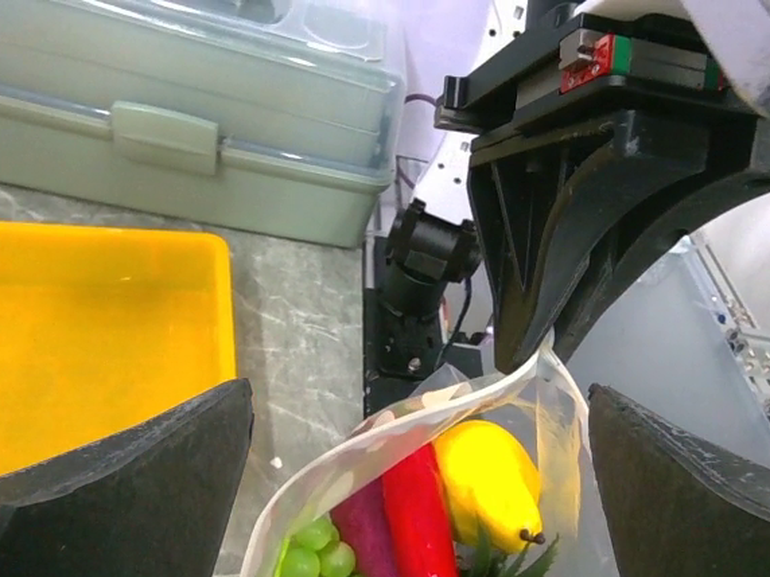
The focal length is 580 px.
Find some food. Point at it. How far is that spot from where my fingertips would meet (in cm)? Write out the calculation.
Where the fingertips would meet: at (417, 394), depth ≈ 14.9 cm
Food: at (416, 518), depth ≈ 28.9 cm
Forward = object depth − fingertip depth = 28.9 − 14.9 = 14.0 cm
Right of the fingertips ≈ -0.6 cm
Down from the fingertips ≈ 7.8 cm
Distance = √(forward² + right² + down²) = √(14.0² + (-0.6)² + 7.8²) = 16.0 cm
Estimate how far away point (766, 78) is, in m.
0.075
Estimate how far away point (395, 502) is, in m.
0.297
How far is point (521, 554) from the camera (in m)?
0.288
